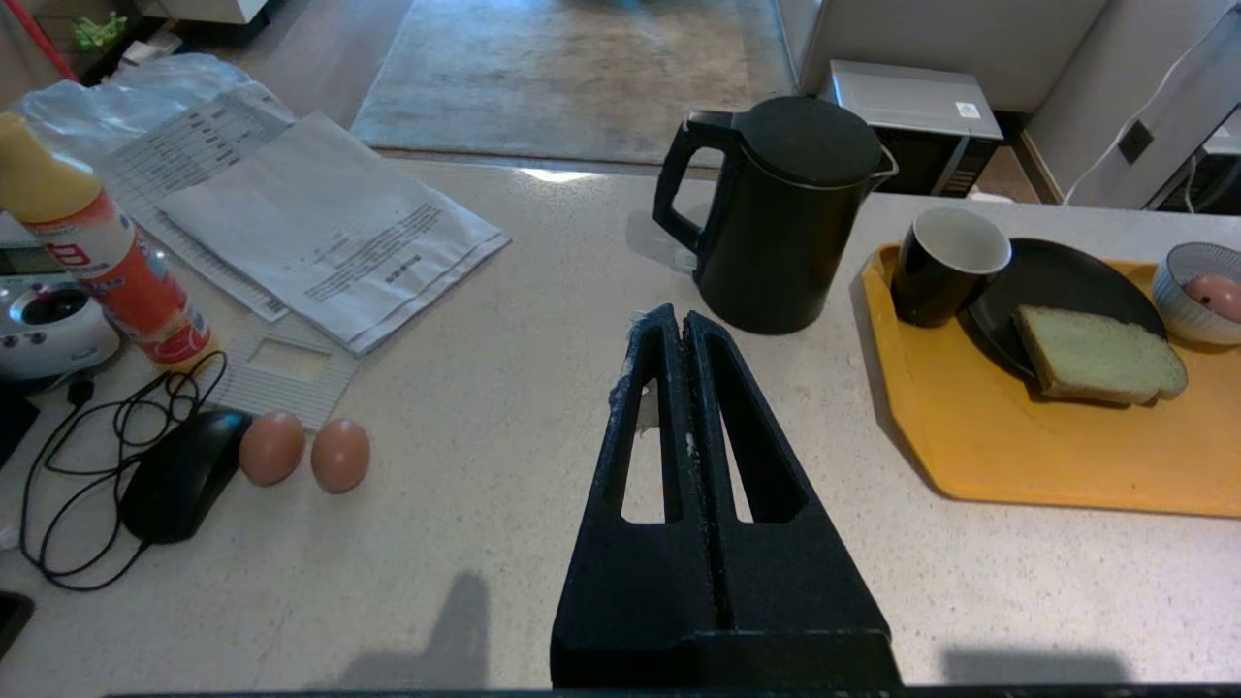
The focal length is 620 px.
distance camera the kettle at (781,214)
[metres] 0.525 m
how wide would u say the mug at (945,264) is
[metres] 0.120 m
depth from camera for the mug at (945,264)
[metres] 0.576 m
